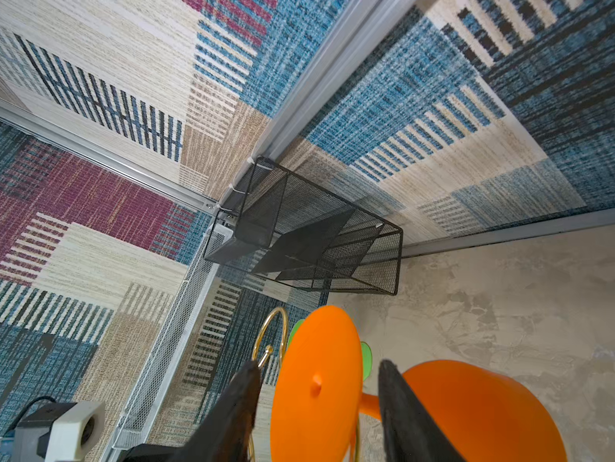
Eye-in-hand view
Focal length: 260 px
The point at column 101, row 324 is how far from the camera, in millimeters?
From where the picture was taken, the point at column 101, row 324 is about 596 mm away.
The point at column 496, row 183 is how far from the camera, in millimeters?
From where the picture was taken, the point at column 496, row 183 is about 359 mm away.
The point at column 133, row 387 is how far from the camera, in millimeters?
From where the picture was taken, the point at column 133, row 387 is about 604 mm away.
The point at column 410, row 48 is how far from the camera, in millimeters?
From where the picture was taken, the point at column 410, row 48 is about 243 mm away.
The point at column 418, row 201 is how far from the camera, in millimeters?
From where the picture was taken, the point at column 418, row 201 is about 454 mm away.
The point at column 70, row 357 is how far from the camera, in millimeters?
From where the picture was taken, the point at column 70, row 357 is about 564 mm away.
